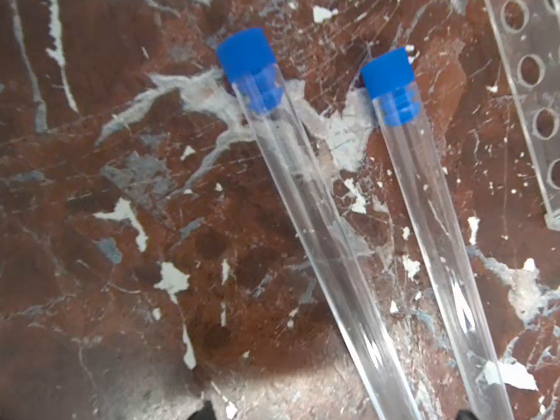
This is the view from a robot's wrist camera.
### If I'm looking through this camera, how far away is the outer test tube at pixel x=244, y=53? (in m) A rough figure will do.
about 0.11 m

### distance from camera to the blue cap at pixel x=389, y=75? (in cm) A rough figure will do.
about 12 cm

